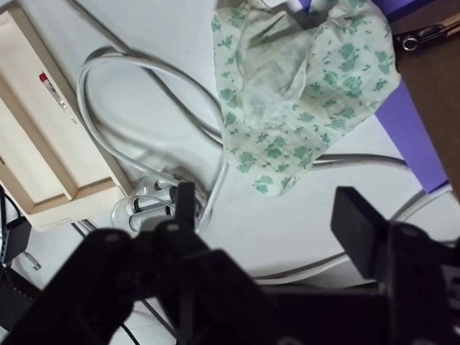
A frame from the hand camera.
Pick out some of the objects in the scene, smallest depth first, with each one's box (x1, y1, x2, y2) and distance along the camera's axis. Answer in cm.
1. white cable: [310, 154, 411, 171]; 43.4 cm
2. white cable: [254, 184, 453, 285]; 44.6 cm

